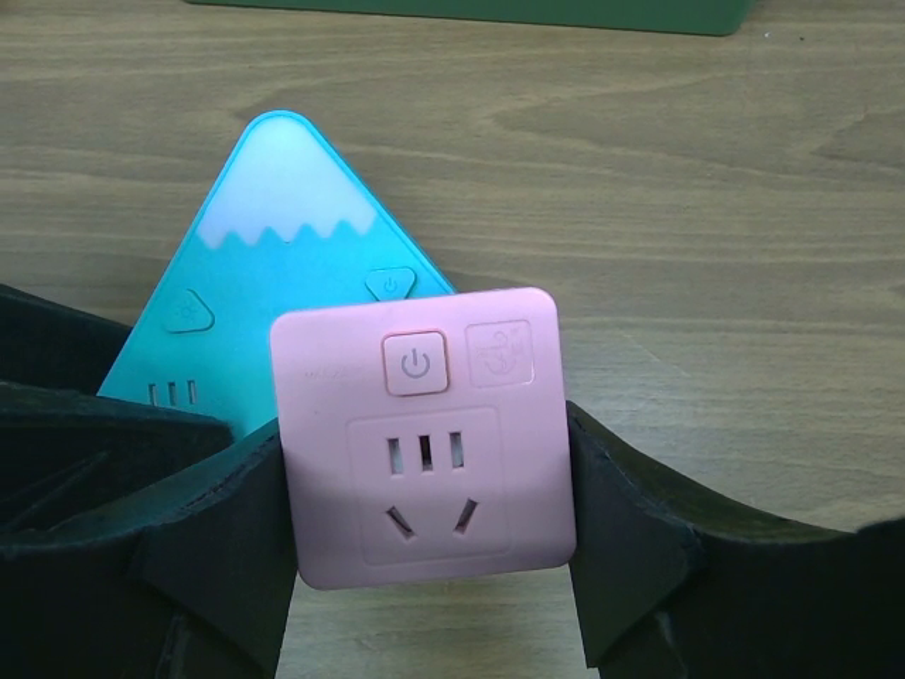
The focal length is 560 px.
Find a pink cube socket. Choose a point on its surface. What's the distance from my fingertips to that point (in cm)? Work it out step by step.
Where the fingertips would meet: at (435, 415), depth: about 14.9 cm
Pink cube socket: at (422, 406), depth: about 11.2 cm
Forward = object depth - fingertip depth = 11.2 - 14.9 = -3.7 cm
Right of the fingertips: about -0.1 cm
Down from the fingertips: about -0.7 cm
Straight-line distance = sqrt(forward^2 + right^2 + down^2) = sqrt((-3.7)^2 + (-0.1)^2 + (-0.7)^2) = 3.8 cm
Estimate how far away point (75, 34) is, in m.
0.241
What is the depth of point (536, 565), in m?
0.114
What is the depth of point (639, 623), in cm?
7.9
